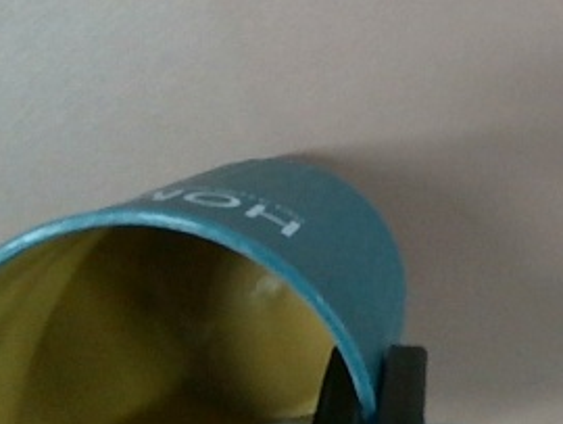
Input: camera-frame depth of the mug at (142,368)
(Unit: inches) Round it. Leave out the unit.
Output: 9
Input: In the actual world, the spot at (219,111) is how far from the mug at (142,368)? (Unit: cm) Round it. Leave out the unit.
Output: 7
